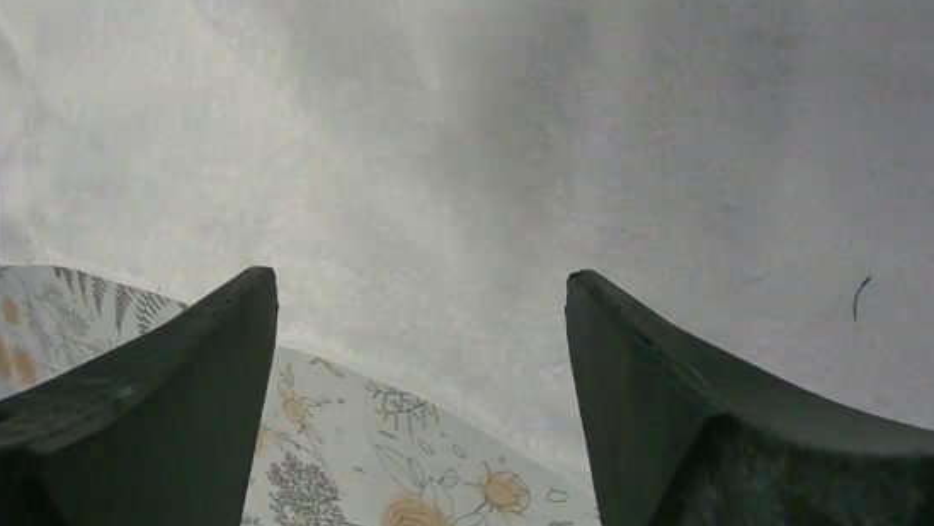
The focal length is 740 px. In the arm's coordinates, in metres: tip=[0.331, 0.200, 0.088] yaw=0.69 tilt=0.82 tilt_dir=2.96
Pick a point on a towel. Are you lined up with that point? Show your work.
Towel: at (439, 40)
Spot straight below the gripper: (584, 187)
Offset right in the picture ≈ -0.047 m
Offset up in the picture ≈ 0.040 m
Picture right, in the arm's axes = (cos(yaw), sin(yaw)) = (cos(0.69), sin(0.69)) = (0.771, 0.637)
Picture up, in the arm's axes = (-sin(yaw), cos(yaw)) = (-0.637, 0.771)
Move = offset right * picture right + offset up * picture up = -0.047 * (0.771, 0.637) + 0.040 * (-0.637, 0.771) = (-0.062, 0.001) m
New position = tip + move = (0.331, 0.200) + (-0.062, 0.001) = (0.269, 0.201) m
Length of the move = sqrt((-0.062)^2 + 0.001^2) = 0.062 m
Lined up (within 0.02 m)? 0.062 >= 0.02, so no
